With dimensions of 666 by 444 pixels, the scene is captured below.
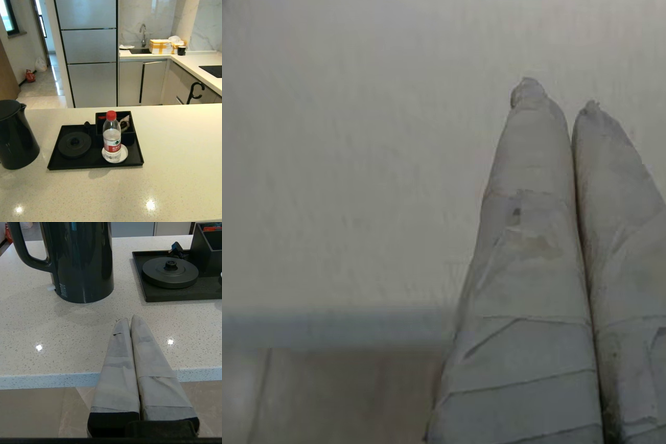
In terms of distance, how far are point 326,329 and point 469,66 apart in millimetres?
207

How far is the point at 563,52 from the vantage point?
1.497ft

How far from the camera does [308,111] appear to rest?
445 millimetres

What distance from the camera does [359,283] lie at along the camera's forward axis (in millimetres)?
352

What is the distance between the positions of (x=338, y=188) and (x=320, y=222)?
26 millimetres

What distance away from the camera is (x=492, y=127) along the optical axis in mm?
417

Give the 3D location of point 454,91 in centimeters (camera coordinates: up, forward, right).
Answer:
(8.6, 44.3, 0.8)

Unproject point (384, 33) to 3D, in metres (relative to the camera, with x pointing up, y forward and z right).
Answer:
(0.138, 0.494, -0.043)

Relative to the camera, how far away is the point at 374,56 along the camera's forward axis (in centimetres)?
47.6

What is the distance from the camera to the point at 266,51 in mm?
492

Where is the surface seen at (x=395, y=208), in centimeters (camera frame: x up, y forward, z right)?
(0.8, 38.2, -2.6)

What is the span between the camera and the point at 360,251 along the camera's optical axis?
1.197 feet

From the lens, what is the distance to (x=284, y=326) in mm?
352

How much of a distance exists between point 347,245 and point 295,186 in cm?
5.9

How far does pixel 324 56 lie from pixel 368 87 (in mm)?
52

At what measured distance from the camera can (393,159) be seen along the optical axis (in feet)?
1.34

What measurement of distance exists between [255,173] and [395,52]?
136 millimetres

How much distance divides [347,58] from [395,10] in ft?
0.21
